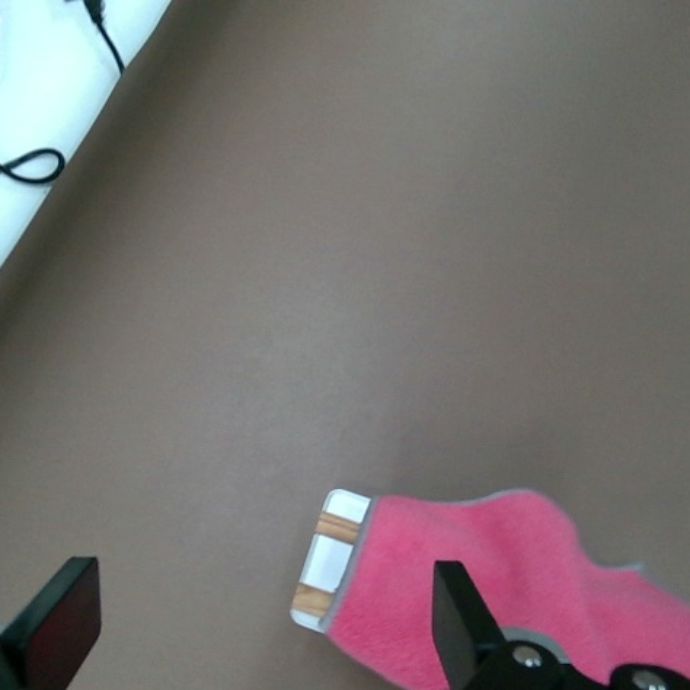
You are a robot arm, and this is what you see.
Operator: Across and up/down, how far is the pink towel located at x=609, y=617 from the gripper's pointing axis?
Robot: Shift 18.6 centimetres to the right and 10.3 centimetres down.
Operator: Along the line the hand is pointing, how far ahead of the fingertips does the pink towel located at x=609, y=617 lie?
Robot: Roughly 15.1 centimetres.
